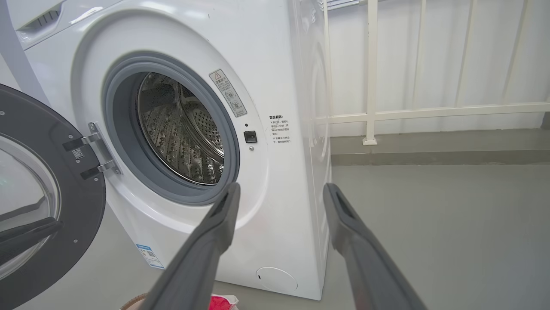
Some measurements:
- How far away does the white railing at (412,112) sit from the point where this was shot in centimeters?
- It's about 97 centimeters away.
- Q: distance between the white railing at (412,112) and the door at (47,207) in centimeters?
- The distance is about 128 centimeters.
- How far off is the door at (47,207) from whoever took this picture in centimeters?
- 40 centimeters from the camera.
- What's the z-distance of the surface at (301,144) from the camera in centimeters?
- Around 32 centimeters.
